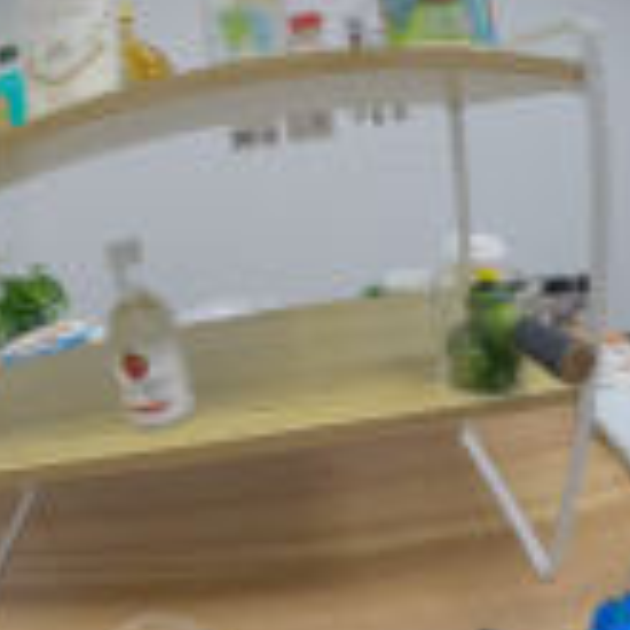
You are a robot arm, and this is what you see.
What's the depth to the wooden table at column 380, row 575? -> The camera is 325 millimeters from the wooden table at column 380, row 575.
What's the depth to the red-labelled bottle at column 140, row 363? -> The camera is 236 millimeters from the red-labelled bottle at column 140, row 363.
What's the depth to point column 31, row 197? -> The camera is 1902 millimeters from point column 31, row 197.
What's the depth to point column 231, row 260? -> The camera is 2077 millimeters from point column 231, row 260.
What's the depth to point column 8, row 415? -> The camera is 302 millimeters from point column 8, row 415.
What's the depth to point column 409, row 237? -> The camera is 2103 millimeters from point column 409, row 237.
